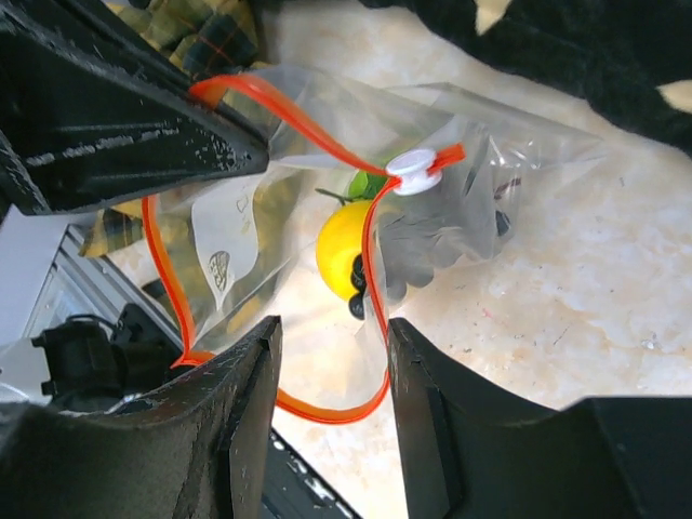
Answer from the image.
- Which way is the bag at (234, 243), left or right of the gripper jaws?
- left
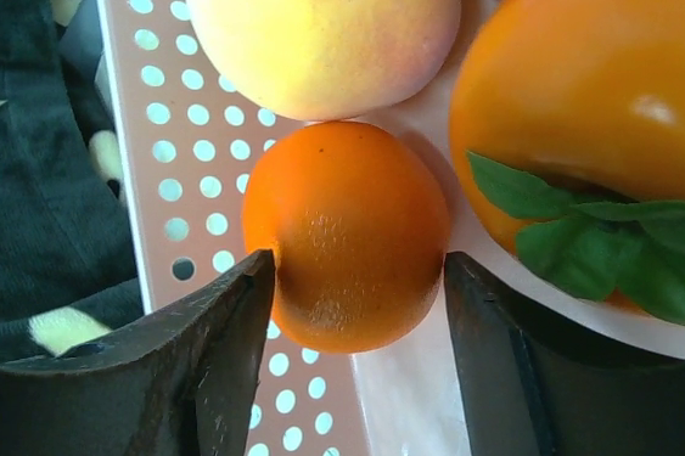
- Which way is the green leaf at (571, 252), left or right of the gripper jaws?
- right
